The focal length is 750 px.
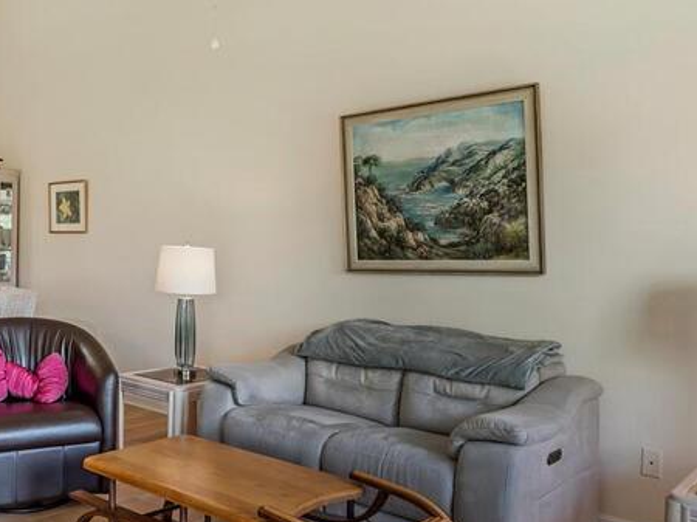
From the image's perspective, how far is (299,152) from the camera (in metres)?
4.42

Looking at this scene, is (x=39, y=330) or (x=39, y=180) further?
(x=39, y=180)

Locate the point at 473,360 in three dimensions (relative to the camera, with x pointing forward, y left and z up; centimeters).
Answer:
(345, -51, -44)

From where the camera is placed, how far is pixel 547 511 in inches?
116

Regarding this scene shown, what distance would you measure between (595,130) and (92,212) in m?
3.64

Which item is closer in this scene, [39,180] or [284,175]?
[284,175]

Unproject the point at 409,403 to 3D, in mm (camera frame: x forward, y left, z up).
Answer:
(3548, -250, -658)

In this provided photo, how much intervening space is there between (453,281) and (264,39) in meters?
1.88

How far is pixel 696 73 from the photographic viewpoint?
336 centimetres

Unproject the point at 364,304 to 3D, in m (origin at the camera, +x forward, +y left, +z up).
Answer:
(4.18, -0.06, -0.24)

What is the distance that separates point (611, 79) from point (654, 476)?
1.71 metres

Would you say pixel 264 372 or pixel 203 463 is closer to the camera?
pixel 203 463

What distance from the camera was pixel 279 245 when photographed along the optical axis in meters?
4.52

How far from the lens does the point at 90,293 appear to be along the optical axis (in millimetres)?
5588

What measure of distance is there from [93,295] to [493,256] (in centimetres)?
322

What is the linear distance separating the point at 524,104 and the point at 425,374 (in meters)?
1.32

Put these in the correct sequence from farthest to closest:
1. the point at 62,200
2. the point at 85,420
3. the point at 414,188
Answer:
the point at 62,200, the point at 414,188, the point at 85,420

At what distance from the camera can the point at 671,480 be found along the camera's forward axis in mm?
3430

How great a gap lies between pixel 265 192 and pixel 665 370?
2.31m

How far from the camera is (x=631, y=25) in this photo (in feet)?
11.4

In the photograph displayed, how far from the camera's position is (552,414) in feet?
9.71

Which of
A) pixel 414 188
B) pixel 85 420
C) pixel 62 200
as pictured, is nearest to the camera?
pixel 85 420

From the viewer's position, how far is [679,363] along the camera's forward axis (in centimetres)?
340
